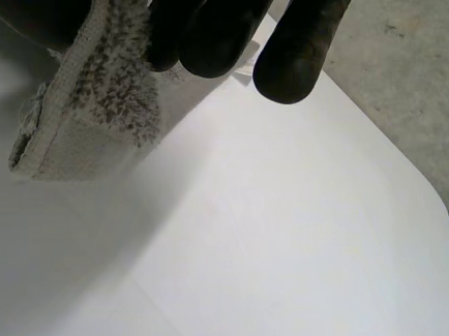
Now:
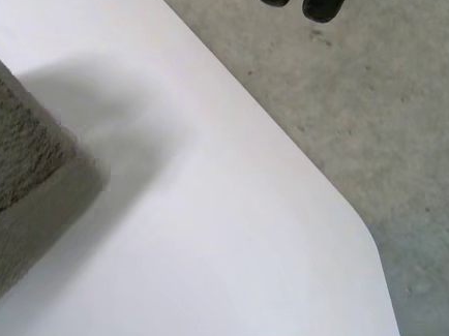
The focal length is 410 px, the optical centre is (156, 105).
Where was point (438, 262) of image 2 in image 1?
out of view
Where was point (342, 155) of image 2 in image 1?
[414, 131]
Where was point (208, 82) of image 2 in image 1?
hidden
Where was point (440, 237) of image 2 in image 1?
out of view
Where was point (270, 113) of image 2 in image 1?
[350, 95]
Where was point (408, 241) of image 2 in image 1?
out of view
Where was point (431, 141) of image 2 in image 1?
out of view
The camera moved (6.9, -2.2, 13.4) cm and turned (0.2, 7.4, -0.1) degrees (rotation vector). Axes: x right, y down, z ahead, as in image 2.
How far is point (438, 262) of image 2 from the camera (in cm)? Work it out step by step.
In image 1: out of view, so can't triangulate
Depth by eye ~ 50.9 cm
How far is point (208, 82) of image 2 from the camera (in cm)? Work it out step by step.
In image 1: hidden, so can't triangulate
Depth by eye ~ 44.1 cm
